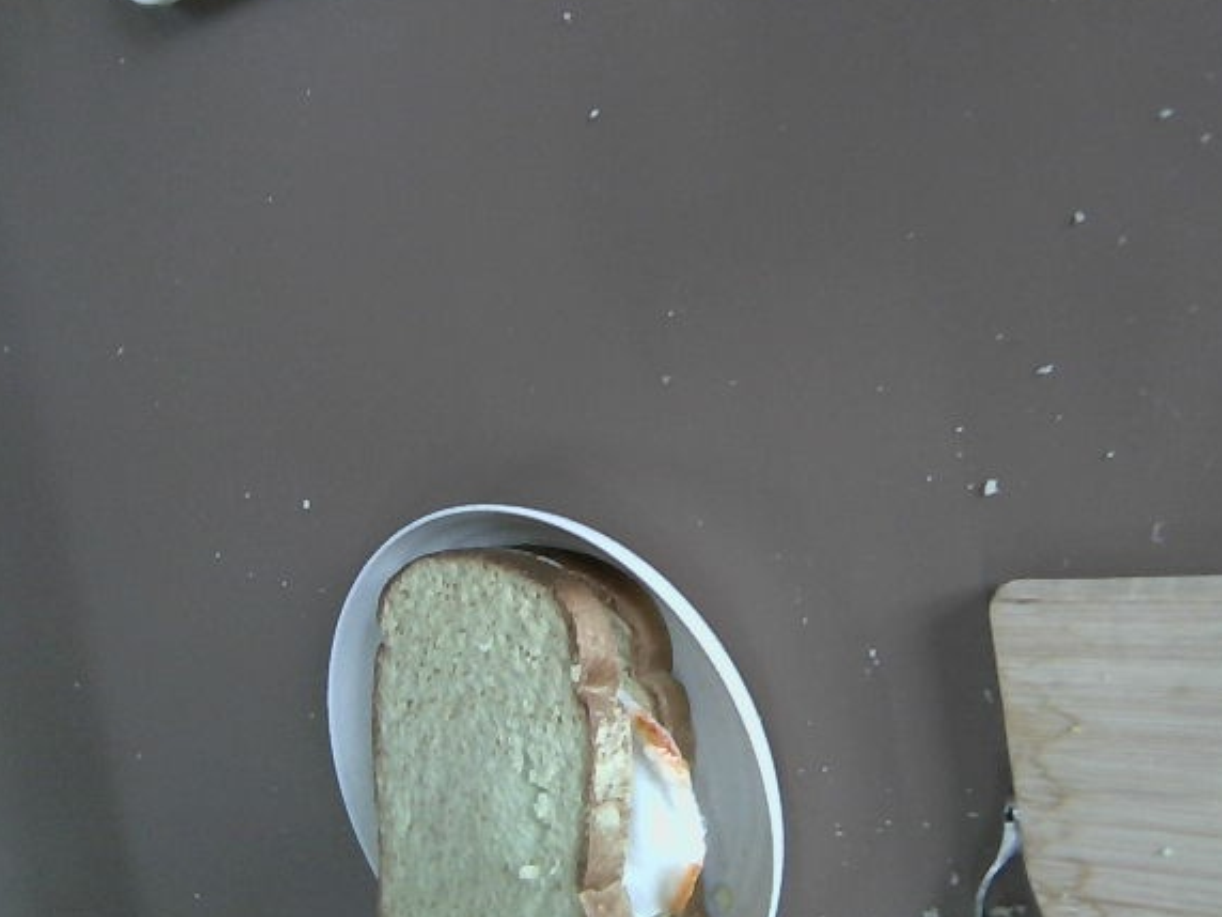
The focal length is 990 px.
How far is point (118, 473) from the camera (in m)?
0.506
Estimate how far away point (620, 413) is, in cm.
34.1
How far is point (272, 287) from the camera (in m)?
0.423
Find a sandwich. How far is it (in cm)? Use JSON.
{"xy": [530, 710], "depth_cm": 31.6}
